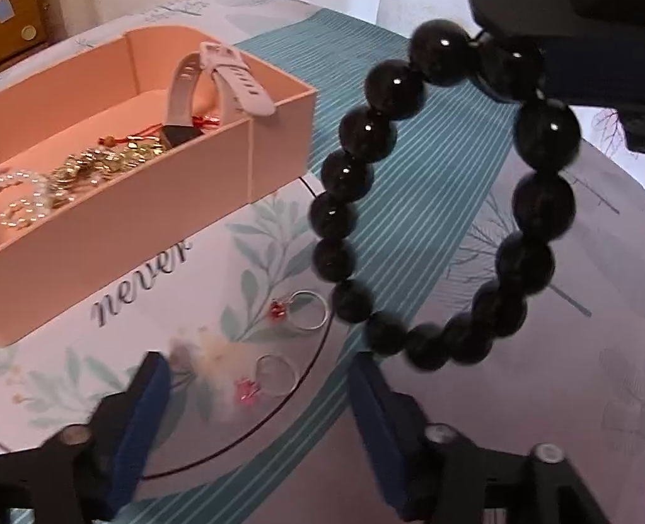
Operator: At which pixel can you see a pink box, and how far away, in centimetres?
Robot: column 120, row 236, 12.4 centimeters
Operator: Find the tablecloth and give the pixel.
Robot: column 585, row 362
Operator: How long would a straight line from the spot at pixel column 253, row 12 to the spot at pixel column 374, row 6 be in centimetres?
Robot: They're about 12.9 centimeters apart.
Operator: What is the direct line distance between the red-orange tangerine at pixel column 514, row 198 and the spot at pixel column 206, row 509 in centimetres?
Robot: This photo doesn't show any red-orange tangerine.
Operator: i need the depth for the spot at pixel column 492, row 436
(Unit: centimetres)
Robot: Somewhere near 12.6 centimeters.
